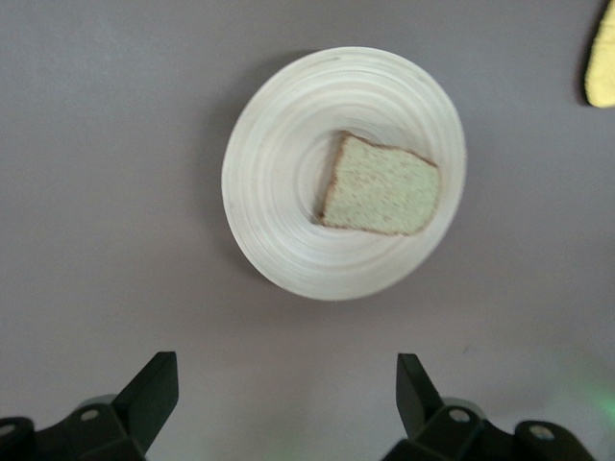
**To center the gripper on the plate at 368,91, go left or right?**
right

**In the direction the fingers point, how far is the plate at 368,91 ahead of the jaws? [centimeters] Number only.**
27.9

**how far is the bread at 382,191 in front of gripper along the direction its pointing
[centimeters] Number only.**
30.9

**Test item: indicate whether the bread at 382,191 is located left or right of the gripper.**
right

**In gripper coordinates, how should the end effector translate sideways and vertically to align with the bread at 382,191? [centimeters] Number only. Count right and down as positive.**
(10.0, -8.9)

